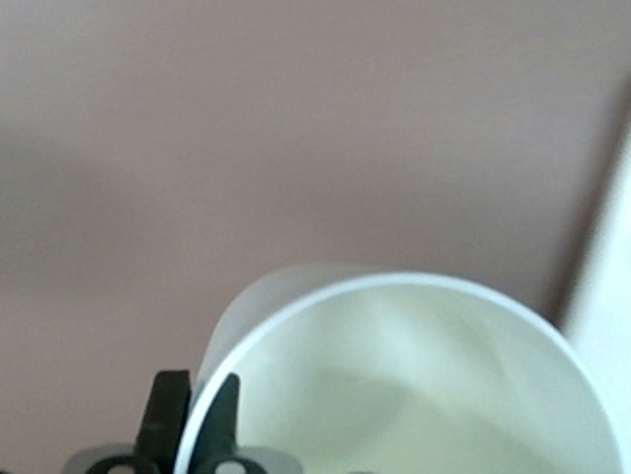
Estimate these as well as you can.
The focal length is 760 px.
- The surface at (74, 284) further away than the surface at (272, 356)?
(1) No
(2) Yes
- 2
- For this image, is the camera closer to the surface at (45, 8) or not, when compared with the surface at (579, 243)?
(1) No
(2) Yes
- 2
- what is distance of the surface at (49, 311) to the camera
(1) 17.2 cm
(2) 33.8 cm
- 2
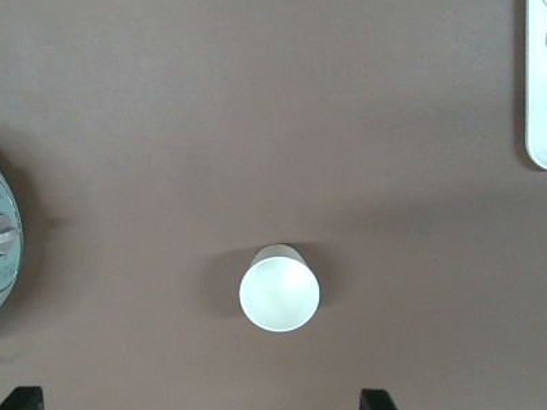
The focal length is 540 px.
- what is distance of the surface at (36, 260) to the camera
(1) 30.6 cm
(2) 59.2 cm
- 2
